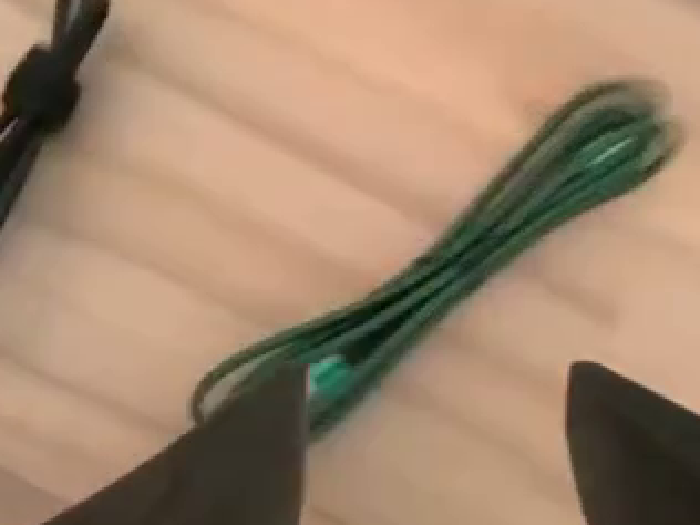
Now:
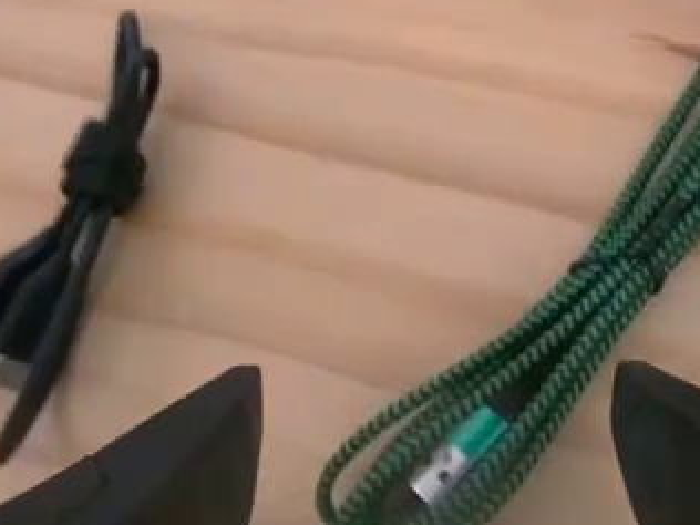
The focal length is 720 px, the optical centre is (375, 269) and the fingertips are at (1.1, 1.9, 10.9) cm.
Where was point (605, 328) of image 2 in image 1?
[433, 311]
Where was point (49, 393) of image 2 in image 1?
out of view
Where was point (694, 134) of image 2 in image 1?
[524, 180]
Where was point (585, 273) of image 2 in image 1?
[426, 268]
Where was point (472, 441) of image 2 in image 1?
[320, 378]
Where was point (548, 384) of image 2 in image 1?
[384, 345]
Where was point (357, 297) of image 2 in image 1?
[242, 247]
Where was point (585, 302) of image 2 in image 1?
[422, 290]
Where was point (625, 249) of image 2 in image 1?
[458, 256]
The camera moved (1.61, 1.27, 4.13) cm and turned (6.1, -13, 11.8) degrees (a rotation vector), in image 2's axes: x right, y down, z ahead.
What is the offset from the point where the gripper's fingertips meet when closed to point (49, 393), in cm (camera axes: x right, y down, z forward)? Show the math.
In image 1: out of view, so can't triangulate
Depth ≈ 17.2 cm
Right of the camera = (x - centre x) × depth / focal length = (49 - 375) × 17.2 / 720 = -7.8 cm
Down from the camera = (y - centre y) × depth / focal length = (393 - 269) × 17.2 / 720 = 3.0 cm
Offset = (right, down, depth) - fingertips = (-7.8, 3.0, 17.2) - (1.1, 1.9, 10.9) = (-8.9, 1.1, 6.3) cm
If I closed now, would that point be between the fingertips? no
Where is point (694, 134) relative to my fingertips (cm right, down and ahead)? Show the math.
In image 1: (524, 180)
Lens distortion: small
Corrected for the turn = (524, 180) rotated by (-6.1, 13, -11.8) degrees = (687, 205)
Parallax in y = 205 - 134 = 71 px
Pixels from centre = 205 - 269 = -64 px
Depth = (focal length × move down - pixels from centre × move ahead) / parallax = (720 × 1.27 - (-64) × 4.13) / 71 = (914.4 - (-264.32)) / 71 = 1178.72 / 71 = 16.6 cm
Right of the camera = (x - centre x) × depth / focal length = (694 - 375) × 16.6 / 720 = 7.4 cm
Down from the camera = (y - centre y) × depth / focal length = (134 - 269) × 16.6 / 720 = -3.1 cm
Offset = (right, down, depth) - fingertips = (7.4, -3.1, 16.6) - (1.1, 1.9, 10.9) = (6.3, -5.0, 5.7) cm
If I closed now, would that point be between the fingertips? no
